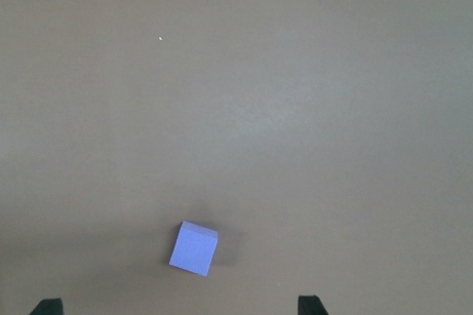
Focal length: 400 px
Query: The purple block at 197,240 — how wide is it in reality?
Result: About 5.7 cm
